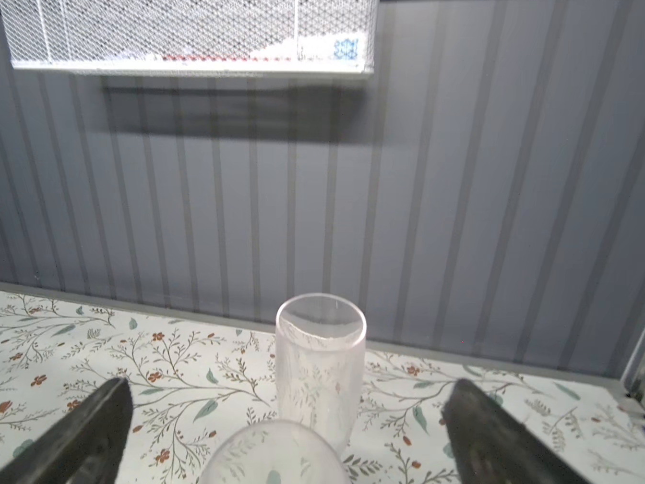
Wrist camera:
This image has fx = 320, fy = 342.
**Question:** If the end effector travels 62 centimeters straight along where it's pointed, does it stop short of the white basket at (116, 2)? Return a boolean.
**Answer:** false

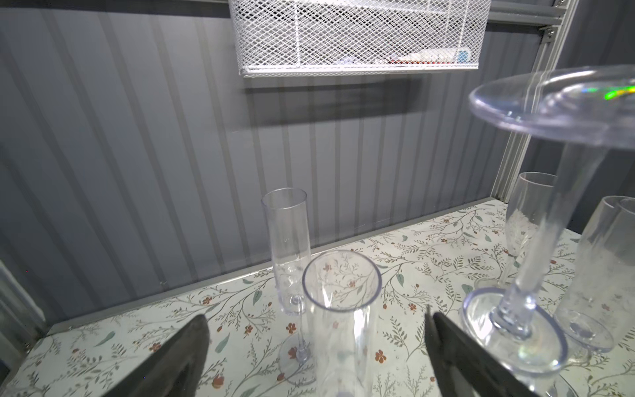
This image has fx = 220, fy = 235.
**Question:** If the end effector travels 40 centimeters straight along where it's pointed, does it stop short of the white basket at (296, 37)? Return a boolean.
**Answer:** false

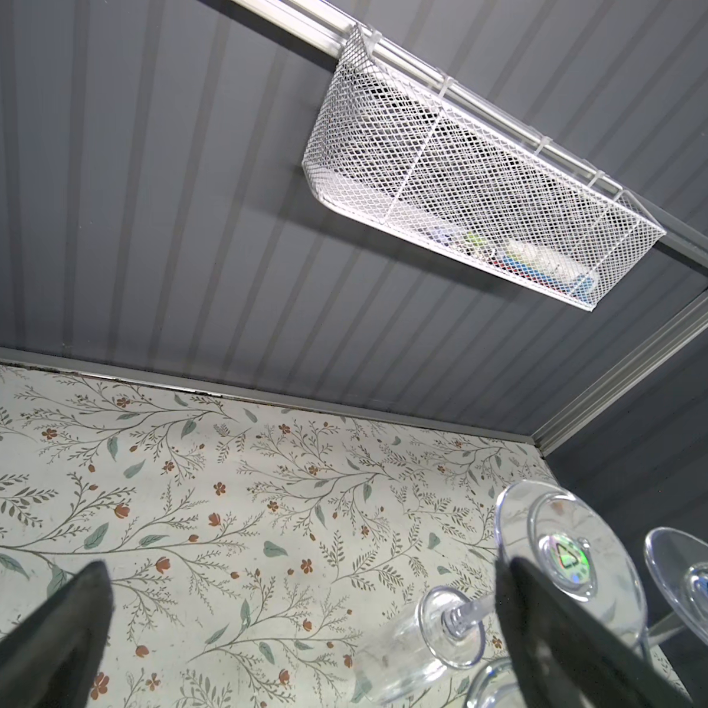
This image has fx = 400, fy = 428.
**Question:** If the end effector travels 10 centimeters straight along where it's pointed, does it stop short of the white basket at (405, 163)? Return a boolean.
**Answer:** true

